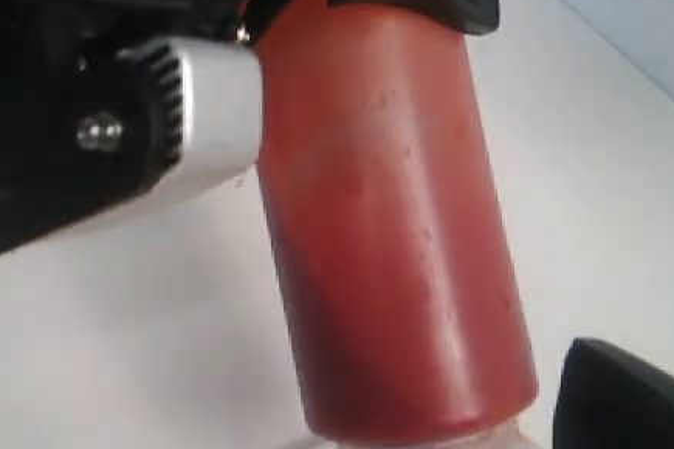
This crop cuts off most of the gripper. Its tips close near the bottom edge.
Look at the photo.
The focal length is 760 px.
The approach depth from the fingertips to the bottle at (409, 336) is about 3.4 centimeters.
The lateral offset of the bottle at (409, 336) from the gripper fingertips is 3.2 centimeters to the right.
